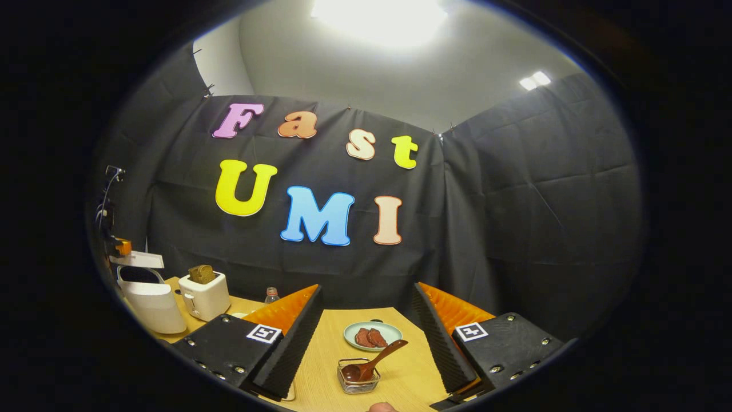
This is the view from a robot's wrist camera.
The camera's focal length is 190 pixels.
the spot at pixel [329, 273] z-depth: 81.8 cm
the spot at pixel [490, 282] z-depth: 65.3 cm
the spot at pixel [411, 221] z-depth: 101.4 cm
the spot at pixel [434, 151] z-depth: 123.9 cm
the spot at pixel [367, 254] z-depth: 90.0 cm
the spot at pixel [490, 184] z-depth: 82.7 cm
